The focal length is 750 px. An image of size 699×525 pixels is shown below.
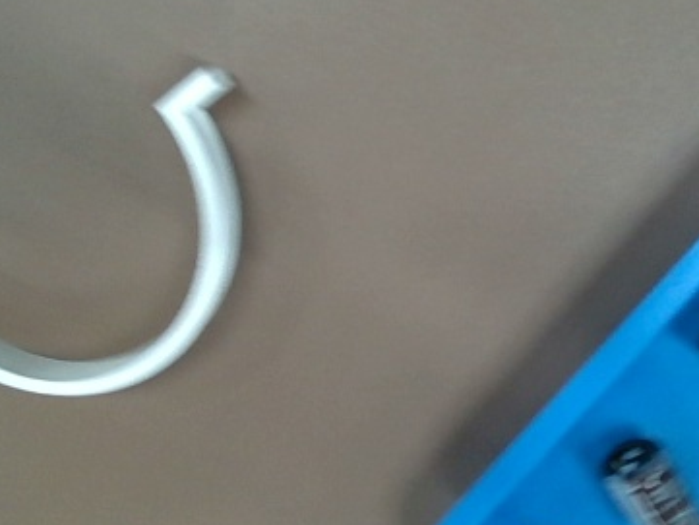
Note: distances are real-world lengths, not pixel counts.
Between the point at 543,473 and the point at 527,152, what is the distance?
15.4 centimetres

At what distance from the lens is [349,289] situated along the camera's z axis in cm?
34.3

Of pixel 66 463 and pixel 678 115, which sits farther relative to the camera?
pixel 66 463

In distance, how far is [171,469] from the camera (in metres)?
0.376

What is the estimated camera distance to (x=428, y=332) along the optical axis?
34.5 cm

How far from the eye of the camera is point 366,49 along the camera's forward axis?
31.6 cm

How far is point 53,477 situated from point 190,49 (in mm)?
227

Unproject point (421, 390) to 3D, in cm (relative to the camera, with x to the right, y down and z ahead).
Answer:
(3.4, 6.1, 35.2)

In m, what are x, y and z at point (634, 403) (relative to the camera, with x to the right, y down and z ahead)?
(0.132, 0.066, 0.342)

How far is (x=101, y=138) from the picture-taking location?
33.6cm

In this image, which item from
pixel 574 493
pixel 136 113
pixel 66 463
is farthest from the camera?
pixel 66 463

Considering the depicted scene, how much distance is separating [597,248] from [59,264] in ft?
0.806

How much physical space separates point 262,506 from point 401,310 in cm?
12.7

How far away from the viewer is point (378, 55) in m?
0.316

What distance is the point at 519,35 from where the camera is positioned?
12.13 inches

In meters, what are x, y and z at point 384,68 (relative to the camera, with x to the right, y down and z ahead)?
(0.015, -0.080, 0.317)

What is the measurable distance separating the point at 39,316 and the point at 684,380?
0.998 ft

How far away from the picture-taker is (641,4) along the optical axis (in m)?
0.301

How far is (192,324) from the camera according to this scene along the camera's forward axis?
0.331 m

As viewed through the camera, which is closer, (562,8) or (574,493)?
(562,8)

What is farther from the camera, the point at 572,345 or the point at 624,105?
the point at 572,345

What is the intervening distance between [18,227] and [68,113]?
60mm

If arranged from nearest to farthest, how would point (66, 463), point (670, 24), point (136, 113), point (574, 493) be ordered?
point (670, 24) → point (136, 113) → point (574, 493) → point (66, 463)
